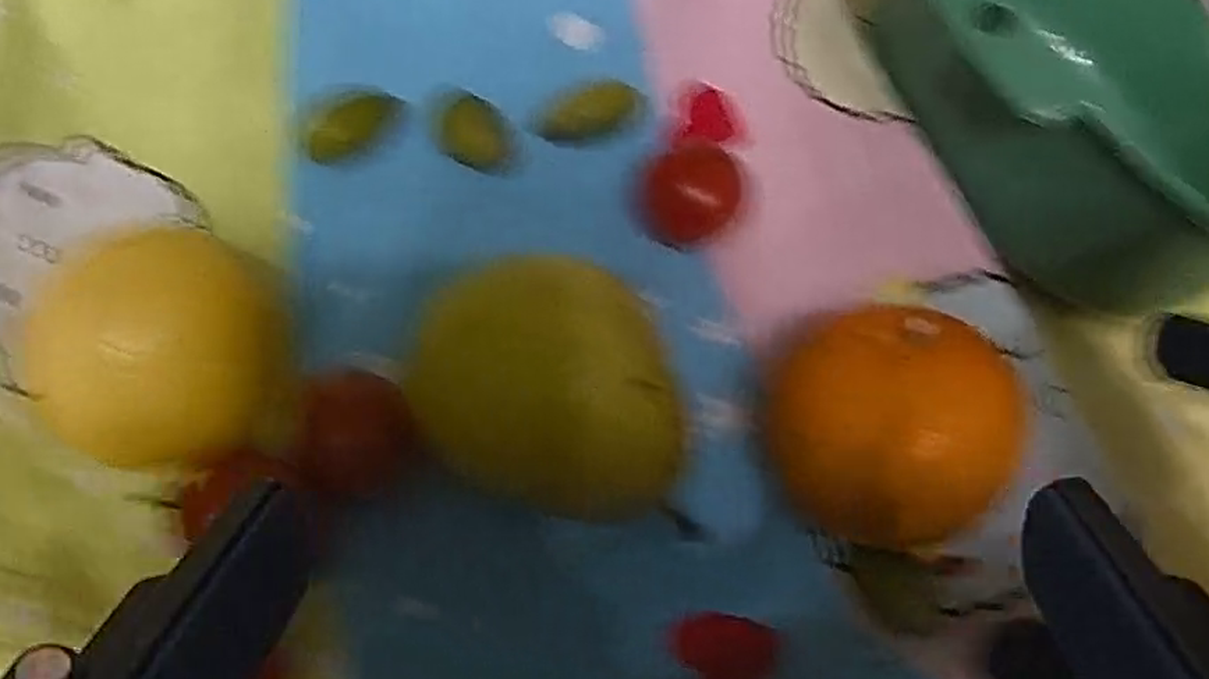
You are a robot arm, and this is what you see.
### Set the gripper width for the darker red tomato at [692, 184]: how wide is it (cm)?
About 3.0 centimetres, judging by the image.

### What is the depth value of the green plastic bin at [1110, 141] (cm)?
About 21.4 centimetres.

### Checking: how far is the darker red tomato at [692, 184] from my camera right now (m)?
I'd say 0.237 metres.

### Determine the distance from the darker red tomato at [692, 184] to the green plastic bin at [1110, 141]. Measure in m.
0.118 metres or so.

